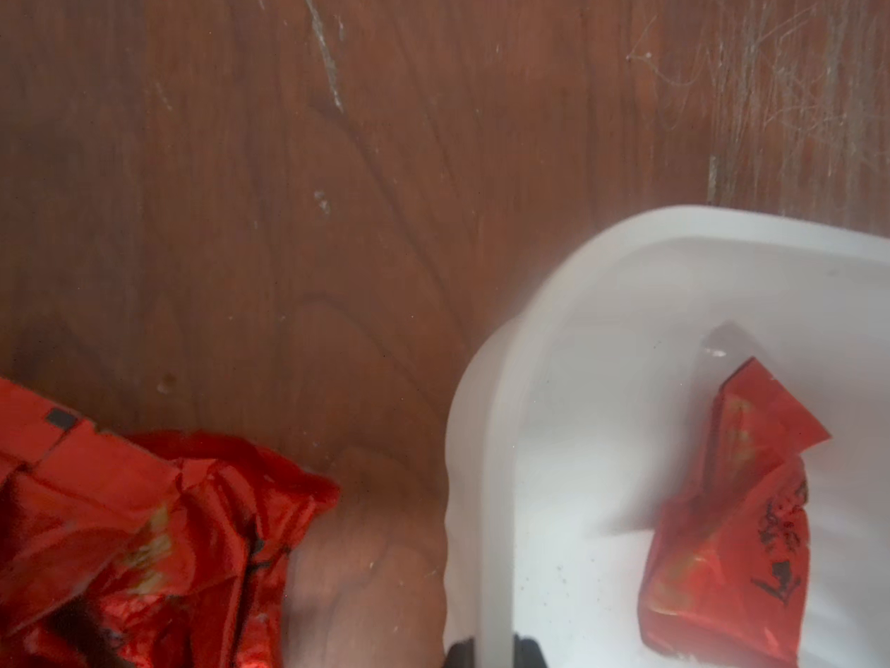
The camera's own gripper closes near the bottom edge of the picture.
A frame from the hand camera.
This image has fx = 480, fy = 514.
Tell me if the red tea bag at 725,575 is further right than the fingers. yep
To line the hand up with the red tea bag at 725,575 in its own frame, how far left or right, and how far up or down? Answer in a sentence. The alignment correction needed for the red tea bag at 725,575 in the gripper's own frame is 0.077m right and 0.037m down.
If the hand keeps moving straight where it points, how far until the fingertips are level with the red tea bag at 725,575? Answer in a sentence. Only counting the approach direction, the red tea bag at 725,575 is forward of the fingertip plane by 0.053m.
